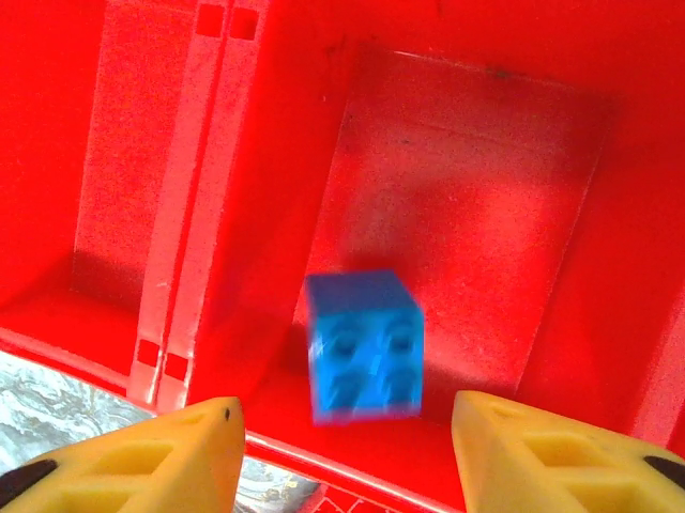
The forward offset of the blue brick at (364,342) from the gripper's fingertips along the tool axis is three centimetres.
